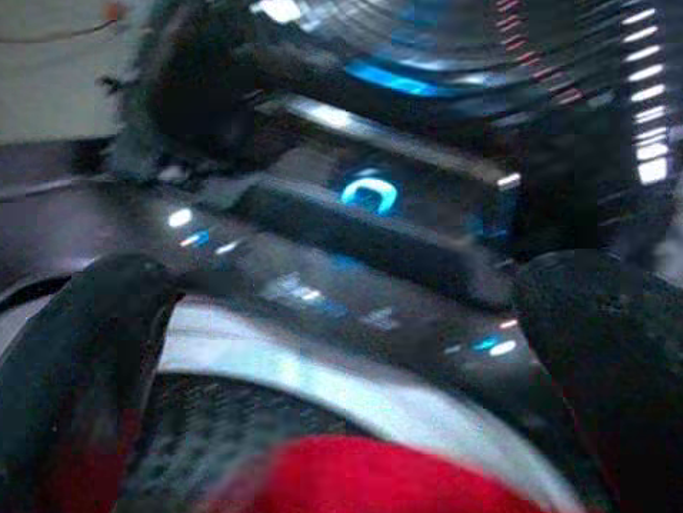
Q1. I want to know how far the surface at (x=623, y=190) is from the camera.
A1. 18.1 inches

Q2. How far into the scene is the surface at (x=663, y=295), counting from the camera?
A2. 3.1 inches

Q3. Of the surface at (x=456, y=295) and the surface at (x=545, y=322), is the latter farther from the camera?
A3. No

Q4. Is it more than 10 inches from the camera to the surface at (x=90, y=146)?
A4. Yes

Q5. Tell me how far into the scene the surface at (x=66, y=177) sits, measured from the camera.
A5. 18.4 inches

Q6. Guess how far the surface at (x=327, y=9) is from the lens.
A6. 19.9 inches

